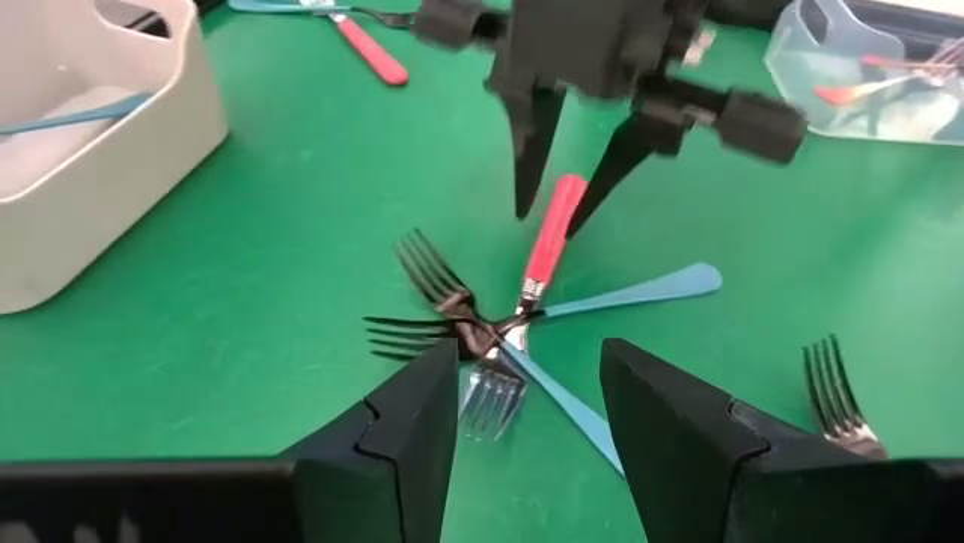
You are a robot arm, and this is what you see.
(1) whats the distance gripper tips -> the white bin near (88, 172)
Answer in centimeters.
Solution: 26.3
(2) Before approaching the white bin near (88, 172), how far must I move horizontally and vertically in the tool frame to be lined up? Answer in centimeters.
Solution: left 21.4, up 2.1
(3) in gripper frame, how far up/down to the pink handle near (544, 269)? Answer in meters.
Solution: down 0.034
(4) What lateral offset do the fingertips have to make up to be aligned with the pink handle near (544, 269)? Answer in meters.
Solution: right 0.021
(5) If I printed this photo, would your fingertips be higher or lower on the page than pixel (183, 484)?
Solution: higher
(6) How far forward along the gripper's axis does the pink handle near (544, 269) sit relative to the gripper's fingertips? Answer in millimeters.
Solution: 161
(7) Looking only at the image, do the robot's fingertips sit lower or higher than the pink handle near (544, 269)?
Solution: lower
